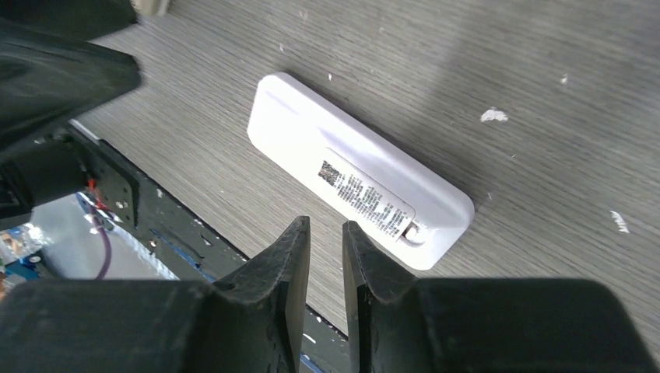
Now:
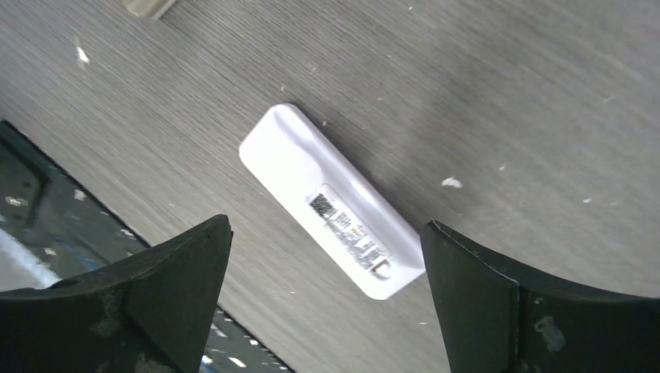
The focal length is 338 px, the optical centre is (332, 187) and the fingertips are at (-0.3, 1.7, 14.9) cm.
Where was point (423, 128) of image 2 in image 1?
[444, 53]
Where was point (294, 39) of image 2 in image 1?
out of view
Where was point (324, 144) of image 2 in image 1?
[325, 102]
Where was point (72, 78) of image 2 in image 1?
[129, 91]
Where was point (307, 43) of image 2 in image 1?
out of view
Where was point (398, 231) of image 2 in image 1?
[422, 187]
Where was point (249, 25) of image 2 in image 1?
out of view
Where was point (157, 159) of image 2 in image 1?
[201, 150]
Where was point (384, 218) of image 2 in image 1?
[402, 174]
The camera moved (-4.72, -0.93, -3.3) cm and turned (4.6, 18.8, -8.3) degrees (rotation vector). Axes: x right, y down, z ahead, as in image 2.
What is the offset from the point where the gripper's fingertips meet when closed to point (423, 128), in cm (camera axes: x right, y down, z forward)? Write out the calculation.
Same point in image 1: (444, 53)
Lens distortion: small
Corrected for the turn = (444, 53) rotated by (-4.6, -18.8, 8.3) degrees = (343, 99)
Parallax in x = 343 − 423 = -80 px
Pixels from centre = 343 − 332 = 11 px
Depth = (focal length × move right − pixels from centre × move ahead) / parallax = (338 × (-4.72) − 11 × (-3.3)) / (-80) = (-1595.36 − (-36.3)) / (-80) = -1559.06 / (-80) = 19.5 cm
Right of the camera = (x − centre x) × depth / focal length = (423 − 332) × 19.5 / 338 = 5.2 cm
Down from the camera = (y − centre y) × depth / focal length = (128 − 187) × 19.5 / 338 = -3.4 cm
From the fingertips = (right, down, depth) − fingertips = (5.2, -3.4, 19.5) − (-0.3, 1.7, 14.9) = (5.5, -5.1, 4.6) cm
Would the fingertips close on that exact spot? no
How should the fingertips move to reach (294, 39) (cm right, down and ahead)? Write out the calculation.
Same point in image 1: out of view, so can't triangulate
Depth by eye ≈ 20.0 cm
Right of the camera ≈ -2.2 cm
Down from the camera ≈ -8.9 cm
From the fingertips = (right, down, depth) − fingertips = (-2.2, -8.9, 20.0) − (-0.3, 1.7, 14.9) = (-1.9, -10.6, 5.1) cm
Would the fingertips close on that exact spot? no
